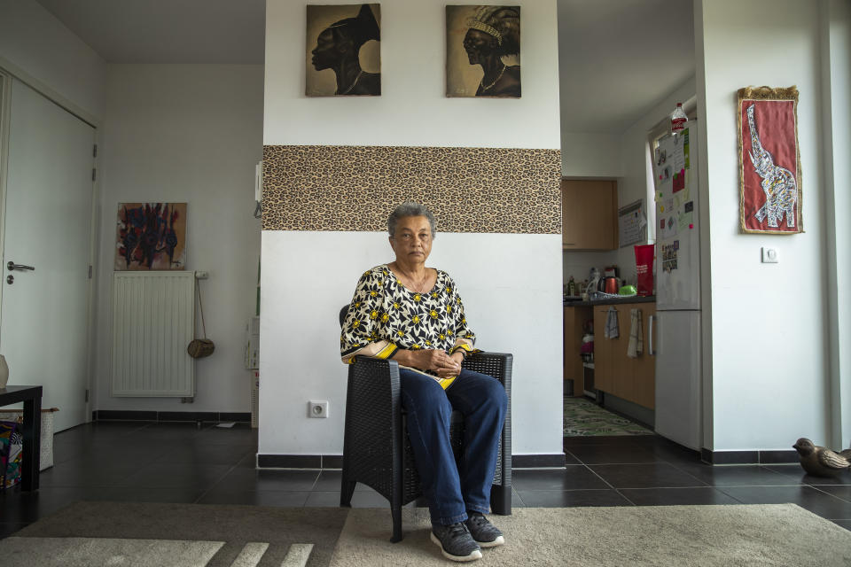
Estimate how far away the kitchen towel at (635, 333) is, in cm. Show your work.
Opposite edges: (638, 309), (633, 358)
True span ≈ 36.9 cm
Span in pixels = √((638 − 633)² + (358 − 309)²) = 49 px
Focal length ≈ 550 px
Depth = focal length × true span ÷ span in pixels = 550 × 36.9 ÷ 49 = 414.2 cm
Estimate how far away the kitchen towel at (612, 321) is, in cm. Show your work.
Opposite edges: (611, 306), (611, 339)
True span ≈ 27.8 cm
Span in pixels = 339 − 306 = 33 px
Depth = focal length × true span ÷ span in pixels = 550 × 27.8 ÷ 33 = 463.3 cm
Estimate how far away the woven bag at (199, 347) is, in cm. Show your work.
Opposite edges: (186, 348), (215, 348)
True span ≈ 21.5 cm
Span in pixels = 215 − 186 = 29 px
Depth = focal length × true span ÷ span in pixels = 550 × 21.5 ÷ 29 = 407.8 cm
